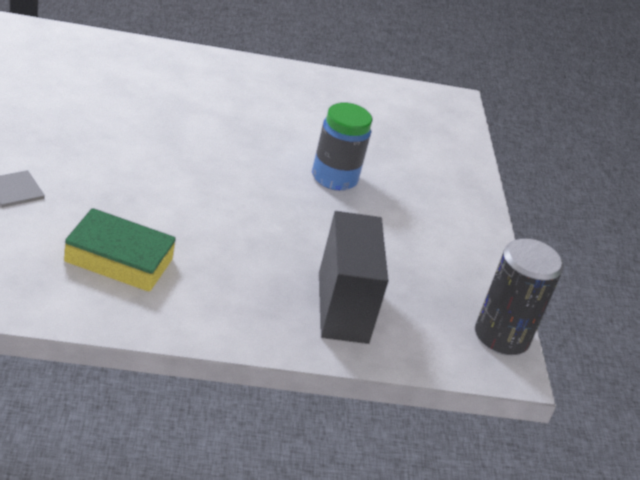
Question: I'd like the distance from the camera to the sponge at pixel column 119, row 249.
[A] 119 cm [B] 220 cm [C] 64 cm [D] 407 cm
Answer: A

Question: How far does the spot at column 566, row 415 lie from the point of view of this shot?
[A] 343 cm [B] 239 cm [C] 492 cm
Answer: B

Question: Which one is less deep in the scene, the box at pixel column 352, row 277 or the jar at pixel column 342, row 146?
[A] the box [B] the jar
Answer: A

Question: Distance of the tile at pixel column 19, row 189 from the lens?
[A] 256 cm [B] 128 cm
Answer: B

